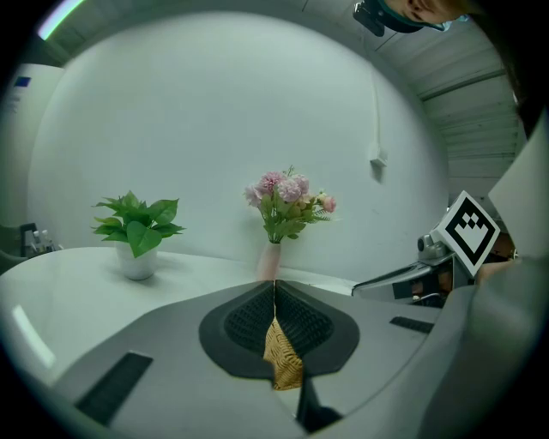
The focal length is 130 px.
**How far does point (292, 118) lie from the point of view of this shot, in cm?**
41.5 cm

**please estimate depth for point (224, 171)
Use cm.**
39.4 cm

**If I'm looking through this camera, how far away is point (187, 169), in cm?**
36.5 cm

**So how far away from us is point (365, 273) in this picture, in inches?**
24.0 in

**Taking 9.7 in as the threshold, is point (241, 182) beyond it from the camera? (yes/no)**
Yes

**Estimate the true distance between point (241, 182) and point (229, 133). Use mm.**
176 mm

